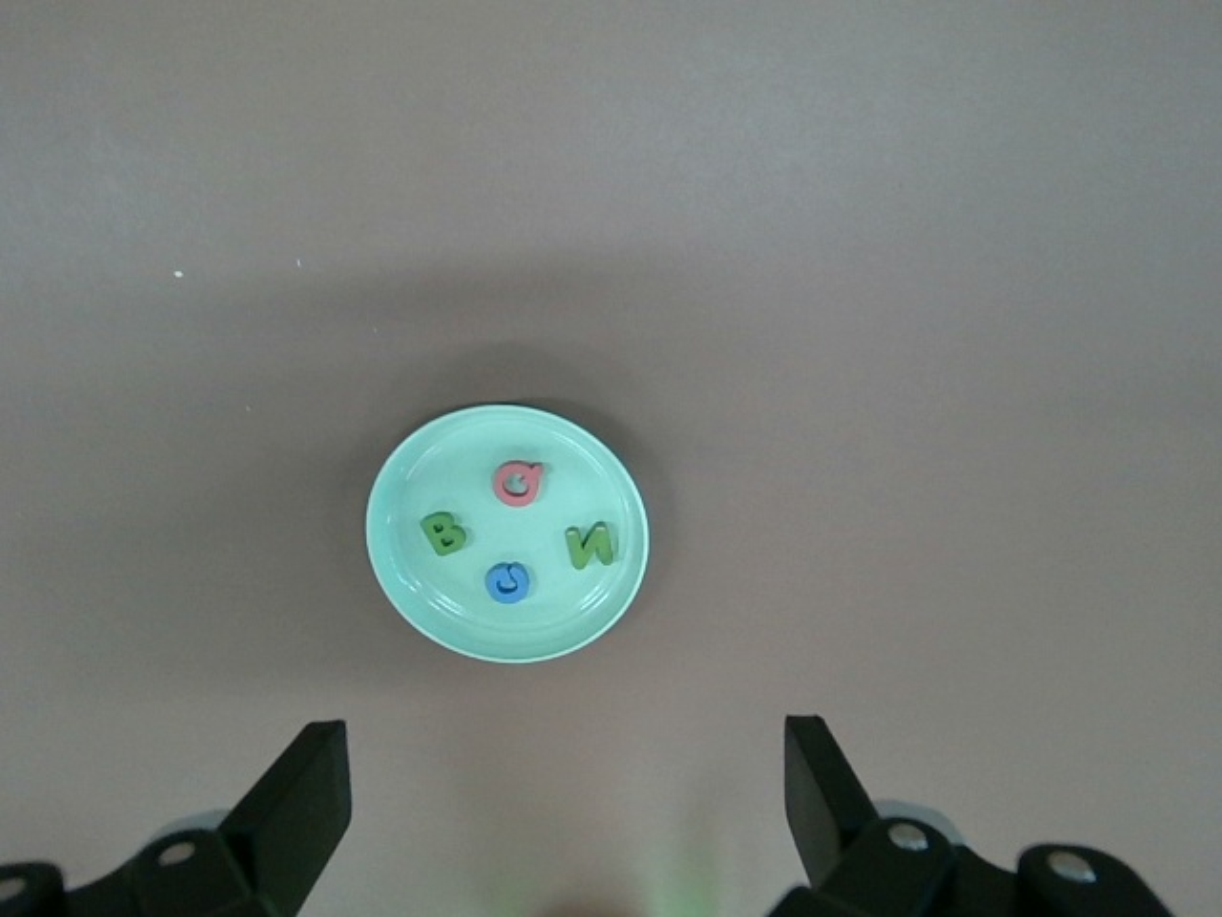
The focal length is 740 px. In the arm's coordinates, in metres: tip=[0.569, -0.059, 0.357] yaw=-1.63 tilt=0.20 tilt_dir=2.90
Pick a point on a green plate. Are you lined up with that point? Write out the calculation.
Green plate: pixel (506, 526)
Going straight down, the gripper lands at: (613, 384)
Gap right in the picture ≈ -0.079 m
Gap up in the picture ≈ -0.104 m
Picture right, in the arm's axes = (cos(yaw), sin(yaw)) = (cos(-1.63), sin(-1.63)) = (-0.059, -0.998)
Picture up, in the arm's axes = (-sin(yaw), cos(yaw)) = (0.998, -0.059)
Move = gap right × picture right + gap up × picture up = -0.079 × (-0.059, -0.998) + (-0.104) × (0.998, -0.059) = (-0.099, 0.085) m
New position = tip + move = (0.569, -0.059) + (-0.099, 0.085) = (0.470, 0.026) m
Distance to move = √((-0.099)² + 0.085²) = 0.130 m
Lined up (within 0.02 m)? 0.130 ≥ 0.02, so no
